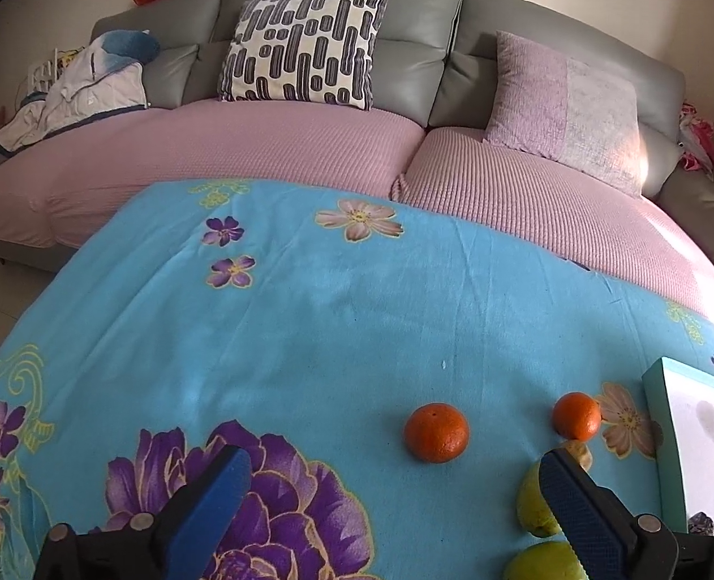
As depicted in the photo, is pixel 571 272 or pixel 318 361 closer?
pixel 318 361

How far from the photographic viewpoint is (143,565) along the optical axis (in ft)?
0.146

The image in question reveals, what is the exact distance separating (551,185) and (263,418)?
56.4cm

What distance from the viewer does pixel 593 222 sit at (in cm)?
43.4

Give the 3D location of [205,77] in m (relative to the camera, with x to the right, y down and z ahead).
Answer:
(-0.487, -0.685, 0.875)

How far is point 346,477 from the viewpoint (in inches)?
6.49

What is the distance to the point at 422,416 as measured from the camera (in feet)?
0.577

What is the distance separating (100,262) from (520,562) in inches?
15.65

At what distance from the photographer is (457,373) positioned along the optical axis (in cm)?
22.5

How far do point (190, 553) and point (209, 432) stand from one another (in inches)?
4.98

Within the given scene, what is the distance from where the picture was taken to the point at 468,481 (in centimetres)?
16.7

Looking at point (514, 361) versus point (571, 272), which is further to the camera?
point (571, 272)

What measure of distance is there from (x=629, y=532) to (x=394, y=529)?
0.127 meters

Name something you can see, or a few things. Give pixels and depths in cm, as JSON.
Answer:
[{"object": "blue flowered cloth", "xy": [302, 332], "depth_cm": 23.8}, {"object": "box", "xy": [663, 456], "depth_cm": 16.0}, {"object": "orange", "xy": [437, 432], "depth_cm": 16.7}]

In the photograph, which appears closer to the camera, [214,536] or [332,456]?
[214,536]

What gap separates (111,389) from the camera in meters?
0.182

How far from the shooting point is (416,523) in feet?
0.483

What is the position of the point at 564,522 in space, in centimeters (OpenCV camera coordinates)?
(6.1, 6.7, 7.1)
